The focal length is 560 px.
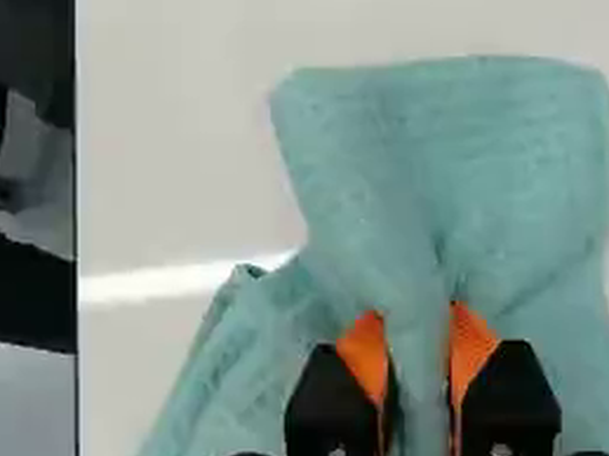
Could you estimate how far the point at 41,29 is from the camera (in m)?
0.634

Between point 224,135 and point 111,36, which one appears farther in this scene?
point 111,36

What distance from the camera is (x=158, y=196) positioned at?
0.812ft

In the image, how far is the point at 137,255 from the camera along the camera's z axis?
0.801 ft

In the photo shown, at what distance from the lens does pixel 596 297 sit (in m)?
0.186

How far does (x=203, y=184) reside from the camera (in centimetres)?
24.3

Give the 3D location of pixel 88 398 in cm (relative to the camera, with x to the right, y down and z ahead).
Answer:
(-8.1, 6.6, 23.6)

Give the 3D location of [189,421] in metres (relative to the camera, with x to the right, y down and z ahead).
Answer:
(-0.040, 0.069, 0.212)

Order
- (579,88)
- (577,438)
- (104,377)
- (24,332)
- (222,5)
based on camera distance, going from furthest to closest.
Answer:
(24,332) > (222,5) > (104,377) > (579,88) > (577,438)

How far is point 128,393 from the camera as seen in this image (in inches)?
9.11

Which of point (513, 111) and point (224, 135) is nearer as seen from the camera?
point (513, 111)

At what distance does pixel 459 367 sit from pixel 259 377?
82mm

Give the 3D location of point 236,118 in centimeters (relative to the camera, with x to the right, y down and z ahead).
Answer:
(-2.7, -4.6, 24.7)

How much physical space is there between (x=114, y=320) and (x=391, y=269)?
0.128 m

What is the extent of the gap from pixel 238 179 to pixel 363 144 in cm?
7.1

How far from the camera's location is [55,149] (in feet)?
4.115

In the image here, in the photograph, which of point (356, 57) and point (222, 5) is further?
point (222, 5)

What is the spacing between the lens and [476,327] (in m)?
0.154

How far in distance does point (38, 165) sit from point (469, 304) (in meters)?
1.226

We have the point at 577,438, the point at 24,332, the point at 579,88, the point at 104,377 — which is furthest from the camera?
the point at 24,332

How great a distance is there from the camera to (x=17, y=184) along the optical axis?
4.126 ft

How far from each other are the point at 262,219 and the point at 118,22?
11.8 centimetres

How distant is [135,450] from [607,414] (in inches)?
6.74
